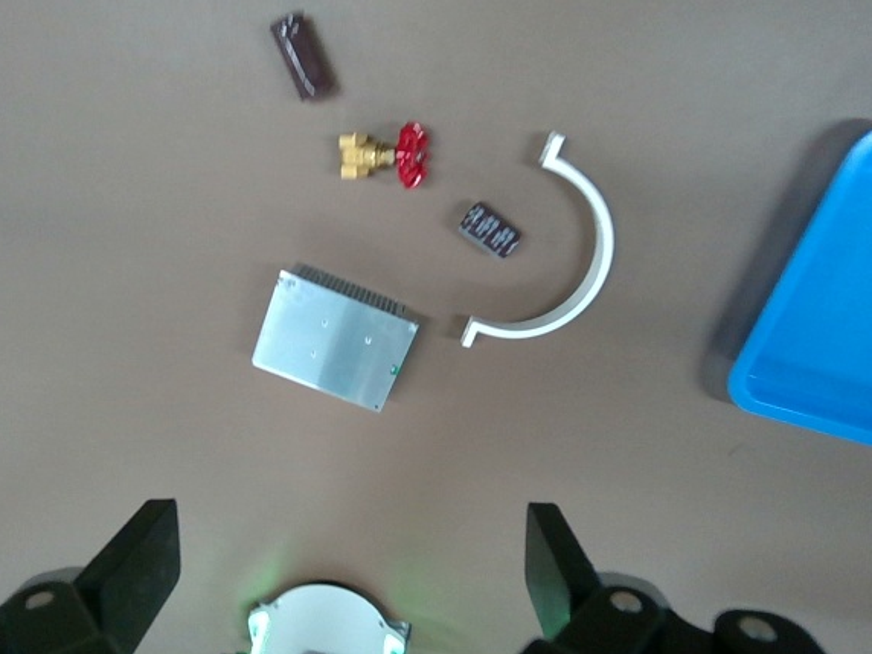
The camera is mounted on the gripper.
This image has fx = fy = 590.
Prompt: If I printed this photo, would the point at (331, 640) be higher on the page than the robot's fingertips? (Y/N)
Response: N

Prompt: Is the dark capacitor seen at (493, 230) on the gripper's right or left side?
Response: right

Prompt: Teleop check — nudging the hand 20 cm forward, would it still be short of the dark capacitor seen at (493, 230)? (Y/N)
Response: Y

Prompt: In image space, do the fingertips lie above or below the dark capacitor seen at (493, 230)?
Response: below

